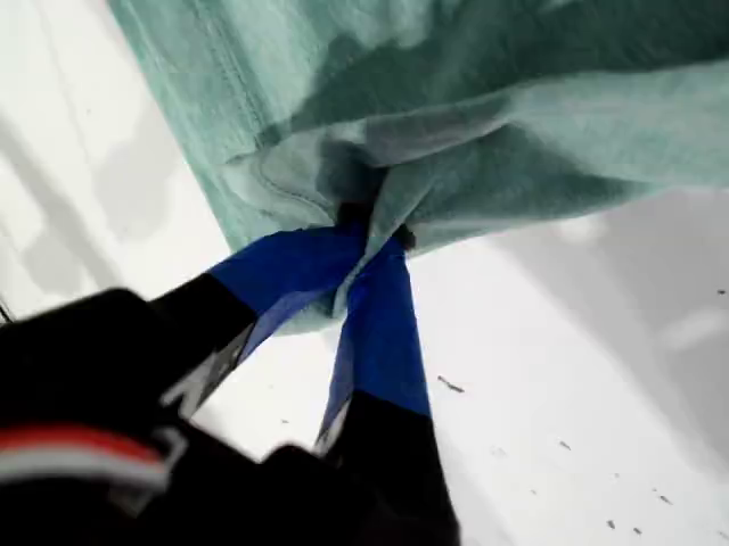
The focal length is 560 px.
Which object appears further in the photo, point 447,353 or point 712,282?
point 447,353

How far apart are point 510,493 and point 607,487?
0.044 m

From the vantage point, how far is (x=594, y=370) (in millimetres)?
181

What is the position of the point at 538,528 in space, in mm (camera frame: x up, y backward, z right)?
(-110, -242, 76)

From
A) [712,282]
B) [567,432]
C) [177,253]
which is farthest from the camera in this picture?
[177,253]

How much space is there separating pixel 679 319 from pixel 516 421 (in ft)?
0.260

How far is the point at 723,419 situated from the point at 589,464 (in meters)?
0.053

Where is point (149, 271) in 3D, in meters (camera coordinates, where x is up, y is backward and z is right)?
(0.001, -0.303, -0.114)

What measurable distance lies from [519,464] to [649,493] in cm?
4.7

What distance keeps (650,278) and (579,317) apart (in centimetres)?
2.6

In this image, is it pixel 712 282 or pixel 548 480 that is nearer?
pixel 712 282

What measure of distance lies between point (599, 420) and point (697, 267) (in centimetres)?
7.1

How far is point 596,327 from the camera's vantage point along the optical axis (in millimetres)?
171

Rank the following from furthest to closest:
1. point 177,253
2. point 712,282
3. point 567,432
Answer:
point 177,253 → point 567,432 → point 712,282

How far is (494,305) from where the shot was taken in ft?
0.612

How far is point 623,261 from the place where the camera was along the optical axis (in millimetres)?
154

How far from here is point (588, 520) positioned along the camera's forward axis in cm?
22.3

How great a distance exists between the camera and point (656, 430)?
7.13 inches

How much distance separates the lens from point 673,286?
15.0 centimetres

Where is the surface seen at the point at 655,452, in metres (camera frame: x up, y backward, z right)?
(-0.059, -0.186, 0.097)

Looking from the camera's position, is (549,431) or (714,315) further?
(549,431)

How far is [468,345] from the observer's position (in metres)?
0.204

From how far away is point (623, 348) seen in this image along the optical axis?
170mm
